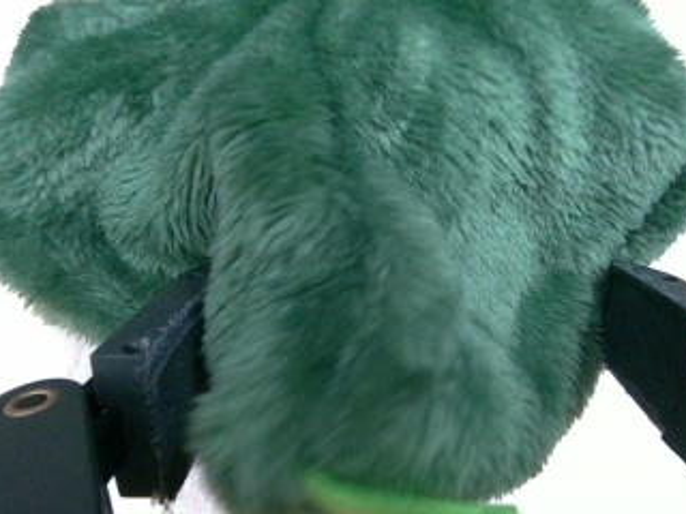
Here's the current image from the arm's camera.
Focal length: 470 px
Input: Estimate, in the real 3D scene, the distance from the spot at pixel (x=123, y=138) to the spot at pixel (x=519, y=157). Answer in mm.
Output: roughly 72 millimetres
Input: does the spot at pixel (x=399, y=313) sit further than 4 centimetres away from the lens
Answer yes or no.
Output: yes
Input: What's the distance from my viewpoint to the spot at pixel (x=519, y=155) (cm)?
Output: Its depth is about 8 centimetres.
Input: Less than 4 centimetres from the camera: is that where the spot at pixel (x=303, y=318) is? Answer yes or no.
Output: no
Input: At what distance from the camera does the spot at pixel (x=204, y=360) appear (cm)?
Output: Somewhere near 8 centimetres.
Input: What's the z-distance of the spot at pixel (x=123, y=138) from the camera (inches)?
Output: About 4 inches.
